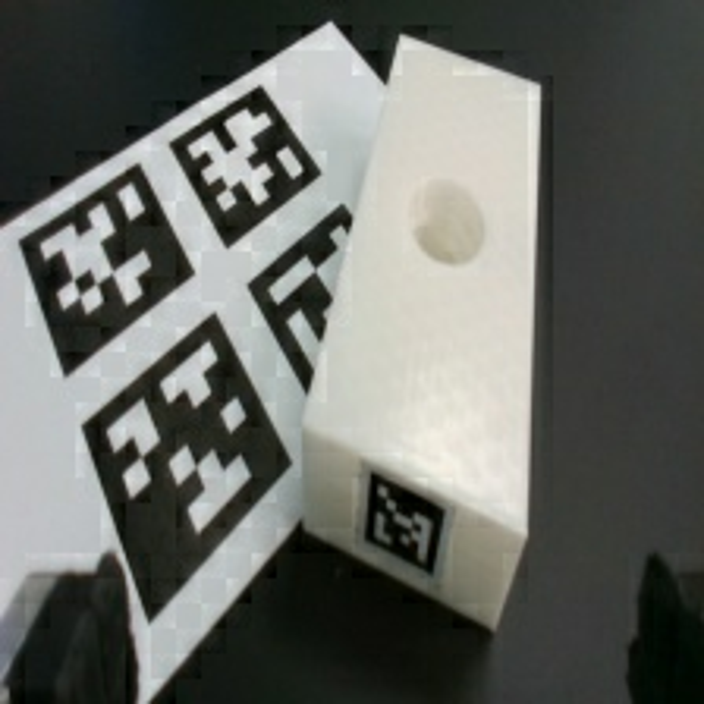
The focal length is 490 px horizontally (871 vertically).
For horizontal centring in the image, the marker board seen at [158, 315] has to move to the right.
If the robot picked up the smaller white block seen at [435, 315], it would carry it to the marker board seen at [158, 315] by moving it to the left in the frame.
